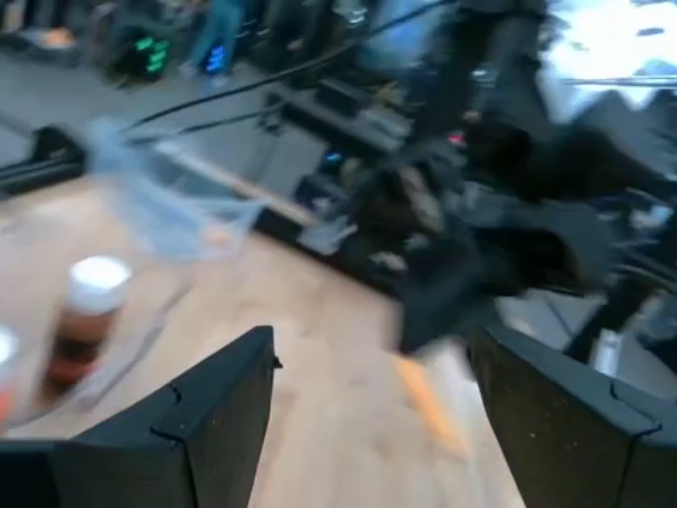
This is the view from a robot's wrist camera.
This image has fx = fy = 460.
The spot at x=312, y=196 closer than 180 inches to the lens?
yes
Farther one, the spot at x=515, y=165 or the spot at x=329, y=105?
the spot at x=329, y=105
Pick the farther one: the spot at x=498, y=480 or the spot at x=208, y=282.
the spot at x=208, y=282
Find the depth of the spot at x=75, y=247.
17.3 inches
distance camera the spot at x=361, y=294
25.1 inches
